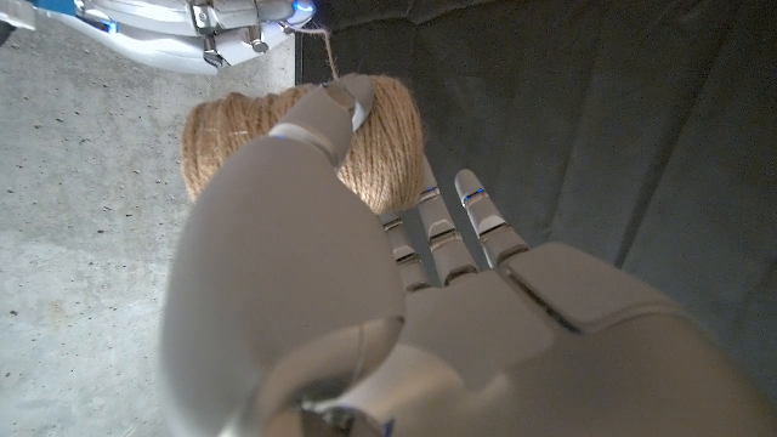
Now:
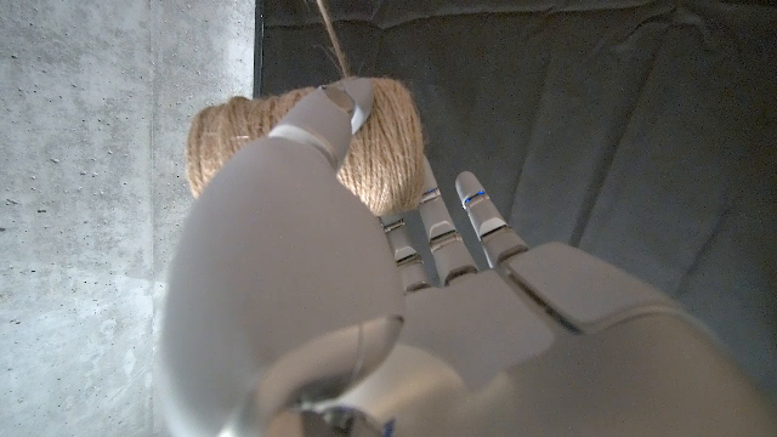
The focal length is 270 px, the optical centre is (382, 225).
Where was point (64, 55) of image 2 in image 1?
[141, 80]
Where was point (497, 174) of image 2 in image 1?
[541, 164]
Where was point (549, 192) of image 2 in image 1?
[600, 180]
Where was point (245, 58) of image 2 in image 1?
[287, 66]
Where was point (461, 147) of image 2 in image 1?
[502, 138]
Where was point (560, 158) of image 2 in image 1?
[613, 144]
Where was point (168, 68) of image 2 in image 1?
[221, 83]
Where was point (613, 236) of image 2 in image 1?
[678, 225]
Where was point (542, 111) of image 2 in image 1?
[591, 94]
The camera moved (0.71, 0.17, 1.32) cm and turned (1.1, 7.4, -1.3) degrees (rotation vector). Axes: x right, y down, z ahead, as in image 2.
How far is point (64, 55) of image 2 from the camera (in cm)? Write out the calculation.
Match in image 1: (141, 80)
Lens distortion: small, but non-square pixels can throw off triangulation
Estimated depth: about 49.5 cm
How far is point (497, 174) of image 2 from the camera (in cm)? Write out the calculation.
Match in image 1: (541, 164)
Lens distortion: small
Without the rotation = (541, 164) rotated by (-1.1, -7.4, 1.3) degrees = (498, 176)
Shift in y = 176 - 174 = 2 px, too small to triangulate
Estimated depth: about 40.6 cm
